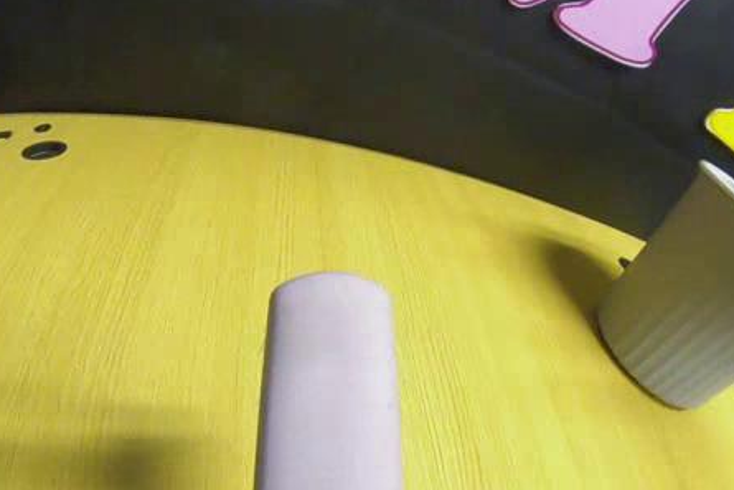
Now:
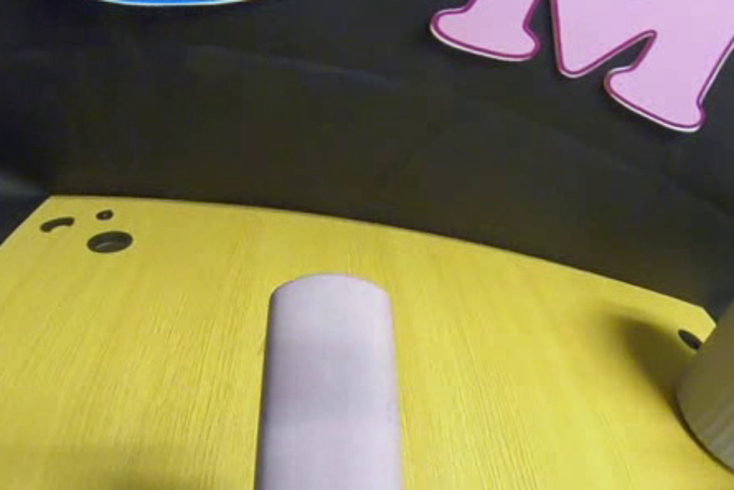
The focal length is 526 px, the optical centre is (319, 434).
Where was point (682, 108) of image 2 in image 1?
[633, 44]
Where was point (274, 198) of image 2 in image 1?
[211, 114]
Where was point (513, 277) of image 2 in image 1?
[447, 197]
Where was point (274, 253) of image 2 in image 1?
[208, 162]
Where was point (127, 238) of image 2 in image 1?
[62, 147]
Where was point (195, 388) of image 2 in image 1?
[111, 280]
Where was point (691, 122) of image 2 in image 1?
[642, 59]
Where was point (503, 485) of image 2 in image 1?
[418, 381]
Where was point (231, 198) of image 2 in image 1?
[168, 114]
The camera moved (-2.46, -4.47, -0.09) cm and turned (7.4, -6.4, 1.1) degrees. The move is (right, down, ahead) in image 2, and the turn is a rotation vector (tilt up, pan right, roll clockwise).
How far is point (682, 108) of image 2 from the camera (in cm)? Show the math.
In image 1: (633, 44)
Lens distortion: too large to triangulate
Depth by eye ~ 42.1 cm
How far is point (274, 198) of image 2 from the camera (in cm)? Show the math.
In image 1: (211, 114)
Lens distortion: too large to triangulate
Depth by eye ~ 64.4 cm
